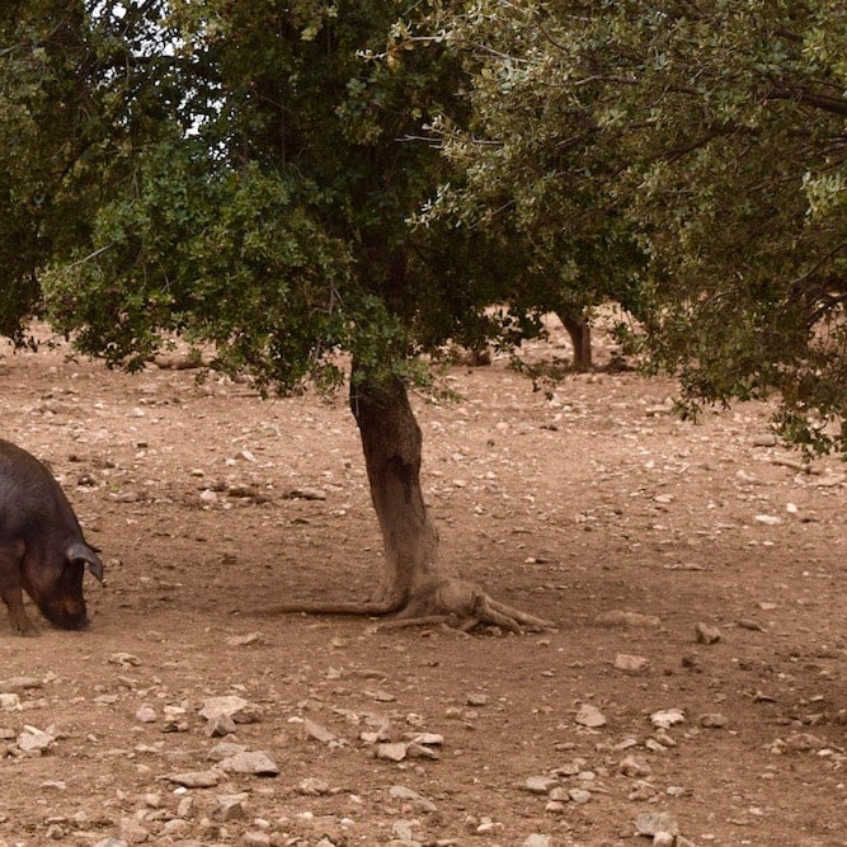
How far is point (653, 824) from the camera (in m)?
7.707
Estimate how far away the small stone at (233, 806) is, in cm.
753.9
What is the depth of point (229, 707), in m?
9.438
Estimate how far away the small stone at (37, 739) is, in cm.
860.5
